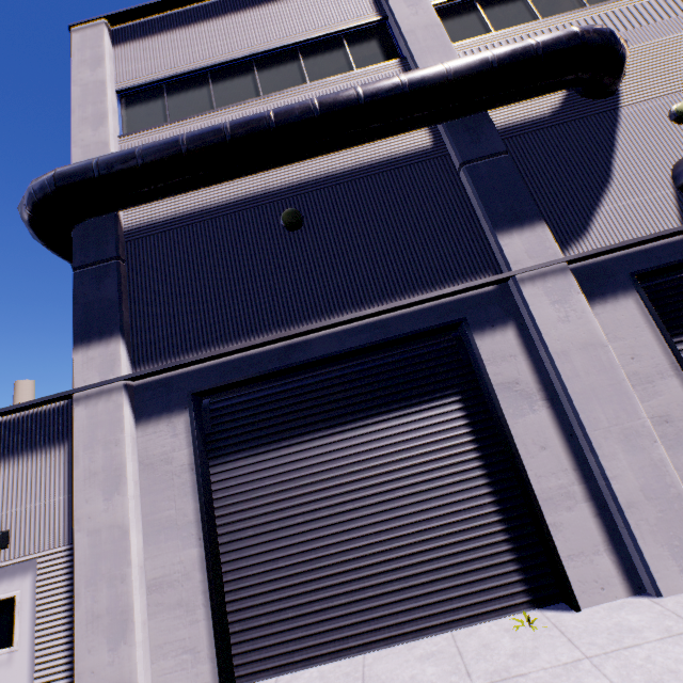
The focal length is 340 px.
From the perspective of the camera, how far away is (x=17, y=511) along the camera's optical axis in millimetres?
5707

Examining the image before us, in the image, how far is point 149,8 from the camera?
29.7ft

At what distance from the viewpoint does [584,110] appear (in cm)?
710

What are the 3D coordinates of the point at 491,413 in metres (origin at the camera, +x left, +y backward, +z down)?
(-2.53, -5.77, 1.22)

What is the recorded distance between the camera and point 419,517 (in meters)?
5.43

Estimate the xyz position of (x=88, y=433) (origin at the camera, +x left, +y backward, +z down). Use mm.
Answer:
(4288, -5777, 1562)

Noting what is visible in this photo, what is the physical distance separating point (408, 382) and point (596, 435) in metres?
2.87

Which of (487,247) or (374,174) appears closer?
(487,247)

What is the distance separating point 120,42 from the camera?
9031 mm

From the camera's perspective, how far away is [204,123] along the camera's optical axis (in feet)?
26.0

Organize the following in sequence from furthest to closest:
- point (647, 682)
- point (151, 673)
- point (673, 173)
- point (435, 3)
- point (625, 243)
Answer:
point (435, 3) → point (673, 173) → point (625, 243) → point (151, 673) → point (647, 682)

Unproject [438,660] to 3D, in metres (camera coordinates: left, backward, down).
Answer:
(-1.25, -4.42, 4.12)

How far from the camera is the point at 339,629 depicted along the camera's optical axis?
509cm

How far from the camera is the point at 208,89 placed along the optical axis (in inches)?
331

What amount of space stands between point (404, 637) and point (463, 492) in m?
2.22

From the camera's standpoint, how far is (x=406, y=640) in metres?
4.98

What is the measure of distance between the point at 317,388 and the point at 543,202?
5.59 metres

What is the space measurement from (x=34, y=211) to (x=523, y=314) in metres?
9.19

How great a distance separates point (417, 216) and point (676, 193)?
4.76 m

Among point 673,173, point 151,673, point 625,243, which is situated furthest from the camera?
point 673,173

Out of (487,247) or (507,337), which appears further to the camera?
(487,247)

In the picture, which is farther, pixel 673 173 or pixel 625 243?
pixel 673 173

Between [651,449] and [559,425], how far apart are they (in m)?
1.18
